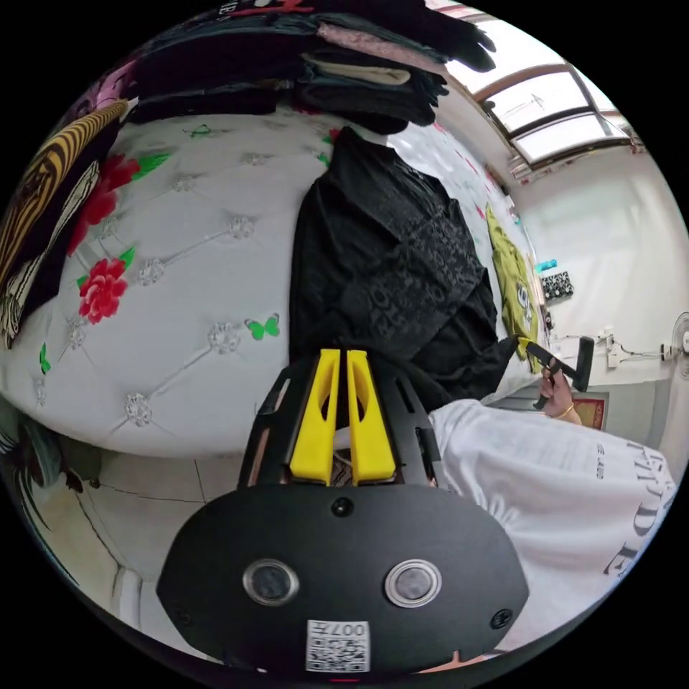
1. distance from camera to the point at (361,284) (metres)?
0.238 m
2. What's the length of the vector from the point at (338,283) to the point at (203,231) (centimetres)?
16.1 cm
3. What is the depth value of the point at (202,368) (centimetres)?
14.8 cm
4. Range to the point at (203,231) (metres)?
0.157 m
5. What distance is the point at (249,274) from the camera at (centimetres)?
17.9 cm
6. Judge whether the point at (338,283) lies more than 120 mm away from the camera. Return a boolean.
true
